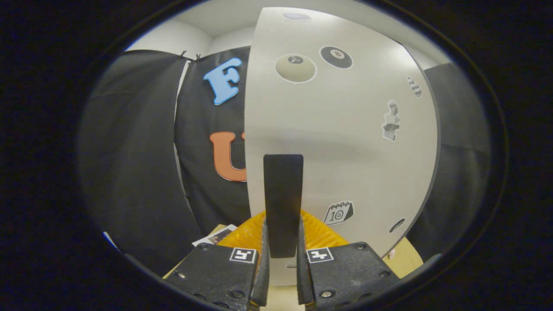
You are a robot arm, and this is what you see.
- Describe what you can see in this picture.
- A gripper with two black-and-white square markers reaches towards a large white panel with a dark upright bar in front of it. The panel has several stickers on it, including a calendar page and two that look like pool balls. Behind it, dark cloth hangs with big coloured letters on it.
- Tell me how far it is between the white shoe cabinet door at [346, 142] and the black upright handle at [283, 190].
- 86 millimetres
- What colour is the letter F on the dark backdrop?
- The letter F is light blue.
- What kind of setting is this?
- An indoor space with dark hanging cloth
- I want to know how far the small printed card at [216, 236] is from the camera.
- 428 millimetres
